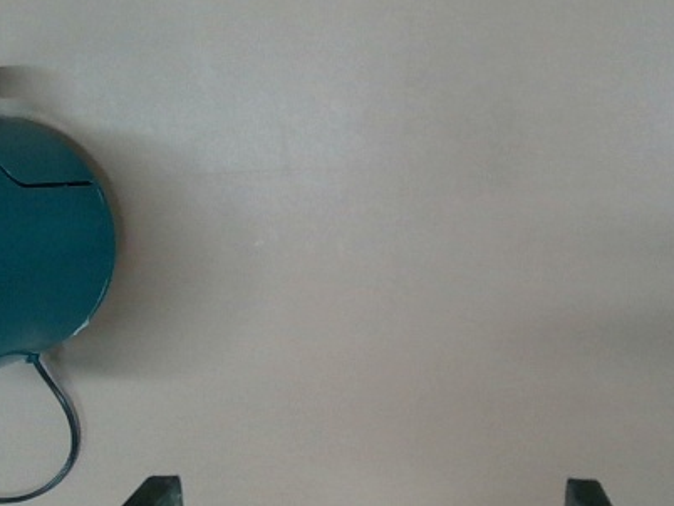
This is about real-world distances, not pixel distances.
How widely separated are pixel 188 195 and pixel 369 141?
0.18m

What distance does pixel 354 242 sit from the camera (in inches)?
24.42

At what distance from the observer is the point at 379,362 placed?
628 millimetres

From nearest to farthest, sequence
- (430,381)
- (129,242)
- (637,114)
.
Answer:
1. (637,114)
2. (430,381)
3. (129,242)

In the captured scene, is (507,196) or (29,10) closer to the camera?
(507,196)

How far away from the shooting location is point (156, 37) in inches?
25.06

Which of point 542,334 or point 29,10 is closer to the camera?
point 542,334

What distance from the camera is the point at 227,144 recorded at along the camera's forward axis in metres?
0.64

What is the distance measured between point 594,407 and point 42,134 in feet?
1.90

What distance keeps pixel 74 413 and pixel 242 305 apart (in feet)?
0.70

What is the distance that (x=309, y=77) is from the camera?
613 mm

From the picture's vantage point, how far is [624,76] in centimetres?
55.8

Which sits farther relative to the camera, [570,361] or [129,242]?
[129,242]

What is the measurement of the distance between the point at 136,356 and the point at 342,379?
211mm

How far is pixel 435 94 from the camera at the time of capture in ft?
1.94

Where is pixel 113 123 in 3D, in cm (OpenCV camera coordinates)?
(-21.2, -12.4, 65.4)

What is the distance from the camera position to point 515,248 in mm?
592

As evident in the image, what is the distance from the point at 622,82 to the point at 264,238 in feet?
1.18

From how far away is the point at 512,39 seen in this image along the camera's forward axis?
57.4 cm

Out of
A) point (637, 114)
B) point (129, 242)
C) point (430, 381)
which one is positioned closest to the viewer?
point (637, 114)

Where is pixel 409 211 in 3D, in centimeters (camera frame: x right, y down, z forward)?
(6.9, -3.8, 60.7)

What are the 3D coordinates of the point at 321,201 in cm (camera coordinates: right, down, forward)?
(-1.4, -4.8, 62.3)

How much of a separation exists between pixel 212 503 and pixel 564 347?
392 millimetres
